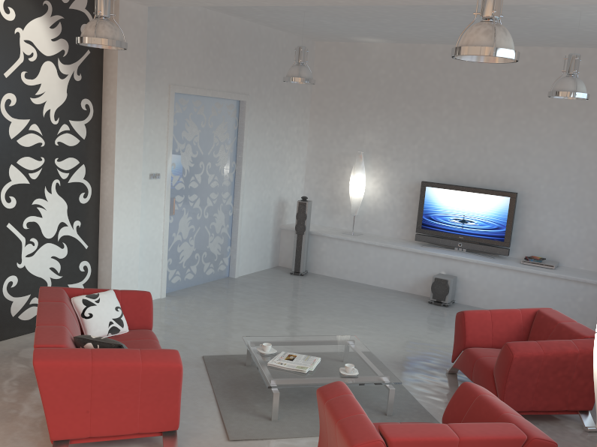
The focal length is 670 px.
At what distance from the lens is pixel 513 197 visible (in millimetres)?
8887

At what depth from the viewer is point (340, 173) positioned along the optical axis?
412 inches

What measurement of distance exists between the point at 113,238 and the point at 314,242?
373 cm

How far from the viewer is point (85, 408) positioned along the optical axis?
14.1 ft

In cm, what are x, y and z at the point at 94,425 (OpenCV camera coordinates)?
(-132, 131, 432)

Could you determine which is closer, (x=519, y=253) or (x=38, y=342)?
(x=38, y=342)

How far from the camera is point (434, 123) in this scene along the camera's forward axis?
9.61m

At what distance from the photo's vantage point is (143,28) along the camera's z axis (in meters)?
7.05

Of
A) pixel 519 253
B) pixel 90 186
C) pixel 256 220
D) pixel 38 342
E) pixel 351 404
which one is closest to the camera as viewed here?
pixel 351 404

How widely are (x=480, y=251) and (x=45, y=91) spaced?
19.3 ft

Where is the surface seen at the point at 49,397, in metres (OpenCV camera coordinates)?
(-1.56, 1.09, 4.19)

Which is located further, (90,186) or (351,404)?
(90,186)

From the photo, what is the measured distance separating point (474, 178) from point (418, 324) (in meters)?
2.59

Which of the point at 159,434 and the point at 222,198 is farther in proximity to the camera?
the point at 222,198

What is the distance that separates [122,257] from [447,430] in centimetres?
471

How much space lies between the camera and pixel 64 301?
17.3ft

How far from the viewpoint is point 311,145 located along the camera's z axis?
10.7 metres

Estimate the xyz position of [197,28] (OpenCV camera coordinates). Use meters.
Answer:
(-1.20, -2.32, 8.07)

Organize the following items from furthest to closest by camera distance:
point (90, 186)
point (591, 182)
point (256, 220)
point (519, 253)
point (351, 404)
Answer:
point (256, 220), point (519, 253), point (591, 182), point (90, 186), point (351, 404)

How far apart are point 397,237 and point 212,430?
5783 mm

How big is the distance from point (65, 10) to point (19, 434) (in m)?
3.93

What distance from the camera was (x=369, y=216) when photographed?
1026 centimetres

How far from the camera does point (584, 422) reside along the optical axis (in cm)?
530
